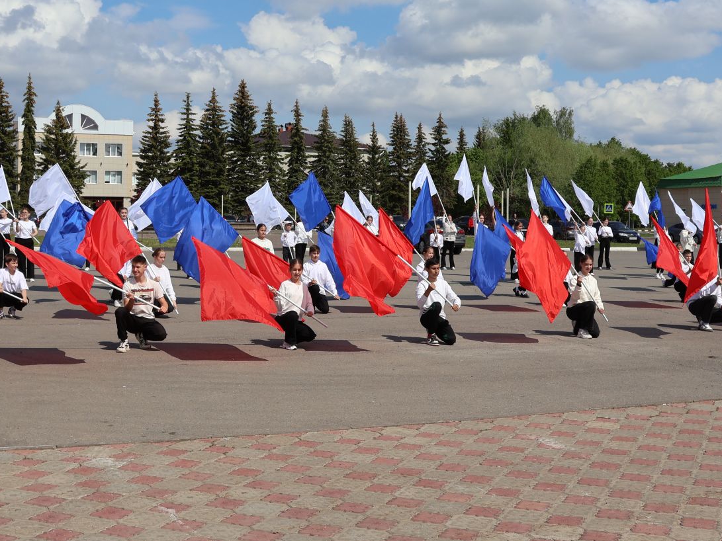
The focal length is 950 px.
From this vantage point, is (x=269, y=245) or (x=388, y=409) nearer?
(x=388, y=409)

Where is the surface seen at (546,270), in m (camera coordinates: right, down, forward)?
(3.02, -0.01, 15.62)

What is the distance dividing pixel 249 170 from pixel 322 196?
51880 mm

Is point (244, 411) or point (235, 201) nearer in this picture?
point (244, 411)

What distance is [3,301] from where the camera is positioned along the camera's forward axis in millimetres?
16986

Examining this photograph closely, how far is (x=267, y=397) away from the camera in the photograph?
35.2ft

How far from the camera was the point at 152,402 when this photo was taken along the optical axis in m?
10.3

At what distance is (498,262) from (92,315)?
7976 millimetres

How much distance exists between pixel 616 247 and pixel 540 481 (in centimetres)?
4048

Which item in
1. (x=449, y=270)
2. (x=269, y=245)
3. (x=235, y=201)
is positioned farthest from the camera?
(x=235, y=201)

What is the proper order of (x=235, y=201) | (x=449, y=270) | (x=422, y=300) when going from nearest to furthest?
(x=422, y=300)
(x=449, y=270)
(x=235, y=201)

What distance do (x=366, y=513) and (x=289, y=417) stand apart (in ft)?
9.91

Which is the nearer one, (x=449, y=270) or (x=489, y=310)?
(x=489, y=310)

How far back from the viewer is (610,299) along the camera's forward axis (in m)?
22.0

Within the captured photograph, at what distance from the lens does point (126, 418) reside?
9.56m

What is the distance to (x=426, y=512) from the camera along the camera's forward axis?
6.95 meters

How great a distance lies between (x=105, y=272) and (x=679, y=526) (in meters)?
11.8

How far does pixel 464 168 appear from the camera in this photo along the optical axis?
99.4 ft

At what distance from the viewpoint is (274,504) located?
7066 millimetres

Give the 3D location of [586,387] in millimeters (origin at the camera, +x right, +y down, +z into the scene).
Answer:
(2709, 1402, 11644)

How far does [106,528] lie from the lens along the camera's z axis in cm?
649

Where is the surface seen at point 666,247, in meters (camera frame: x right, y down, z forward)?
(5.92, -0.45, 18.64)

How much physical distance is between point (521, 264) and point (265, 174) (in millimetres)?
61104
